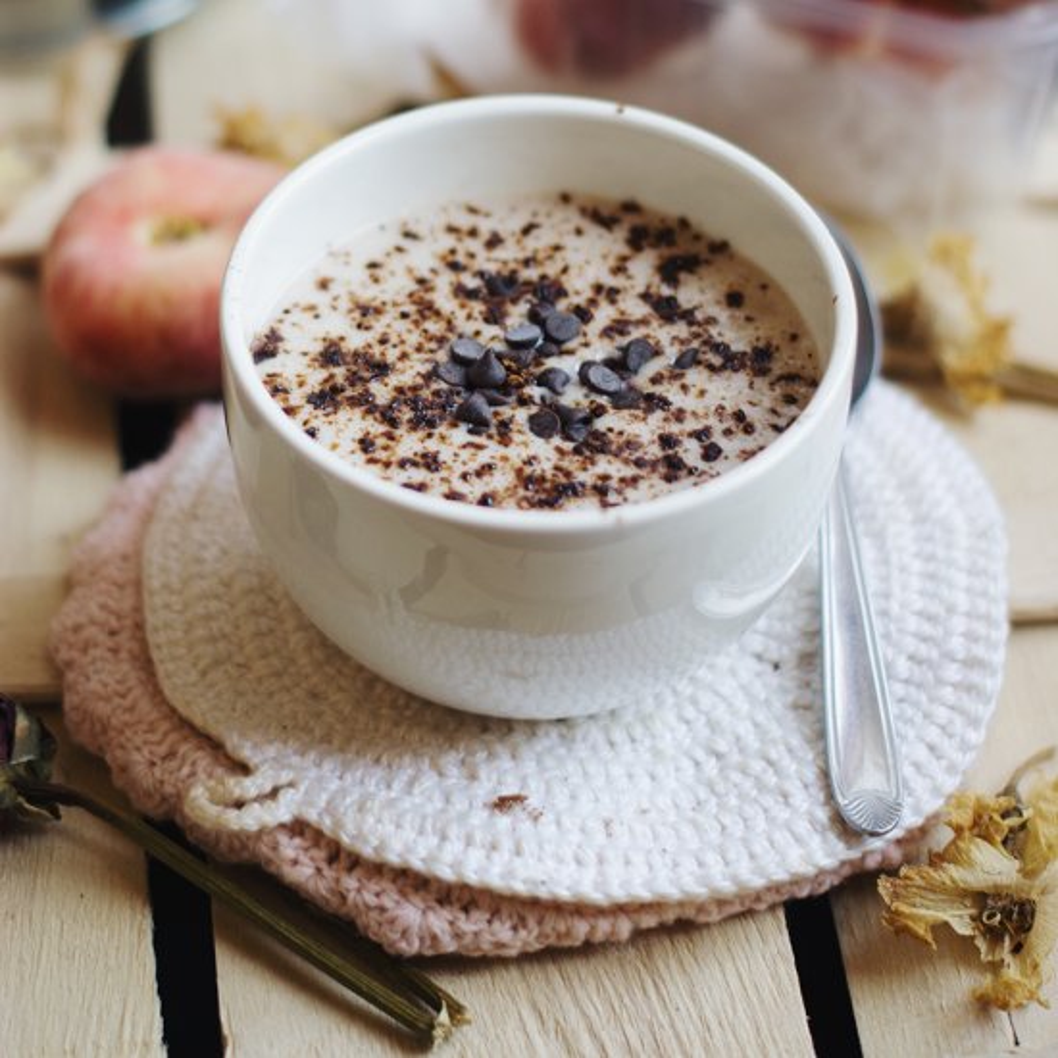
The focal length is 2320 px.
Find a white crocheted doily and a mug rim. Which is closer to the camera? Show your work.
White crocheted doily: at (601, 770), depth ≈ 41.3 cm
Mug rim: at (537, 520), depth ≈ 36.8 cm
Comparison: 36.8 < 41.3
Closer: mug rim
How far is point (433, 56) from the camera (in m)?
0.605
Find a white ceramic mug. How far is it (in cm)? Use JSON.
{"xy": [533, 564], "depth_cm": 37.3}
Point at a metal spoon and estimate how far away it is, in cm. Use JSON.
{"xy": [855, 631], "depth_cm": 43.1}
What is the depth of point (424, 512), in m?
0.369
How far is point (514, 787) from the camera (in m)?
0.410
